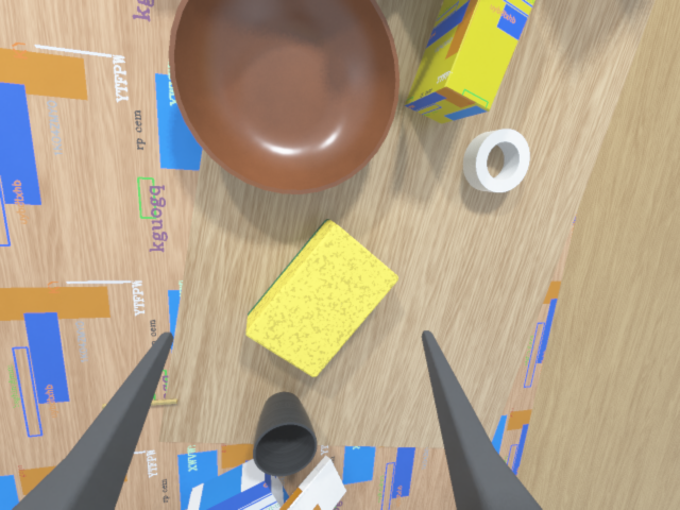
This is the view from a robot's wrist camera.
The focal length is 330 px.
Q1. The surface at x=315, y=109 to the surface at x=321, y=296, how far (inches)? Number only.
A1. 5.6

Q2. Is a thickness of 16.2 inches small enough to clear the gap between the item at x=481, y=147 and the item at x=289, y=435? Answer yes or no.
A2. no

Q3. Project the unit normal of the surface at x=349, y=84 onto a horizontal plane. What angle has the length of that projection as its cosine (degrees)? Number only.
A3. 60

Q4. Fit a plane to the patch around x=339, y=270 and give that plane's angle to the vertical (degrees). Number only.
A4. 90

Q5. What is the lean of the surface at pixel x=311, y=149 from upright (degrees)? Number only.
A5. 61

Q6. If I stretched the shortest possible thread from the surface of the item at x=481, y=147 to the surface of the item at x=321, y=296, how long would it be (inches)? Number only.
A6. 4.2

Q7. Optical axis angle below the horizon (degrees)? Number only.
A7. 71

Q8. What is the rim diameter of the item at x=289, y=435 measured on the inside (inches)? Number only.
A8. 1.9

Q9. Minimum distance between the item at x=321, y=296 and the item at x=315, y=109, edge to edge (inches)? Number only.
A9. 1.1

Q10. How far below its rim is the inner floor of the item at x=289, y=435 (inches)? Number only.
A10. 1.6

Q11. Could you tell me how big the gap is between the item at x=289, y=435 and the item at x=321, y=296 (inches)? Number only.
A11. 1.3

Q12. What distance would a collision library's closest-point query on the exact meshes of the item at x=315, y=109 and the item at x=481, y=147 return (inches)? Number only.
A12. 3.4

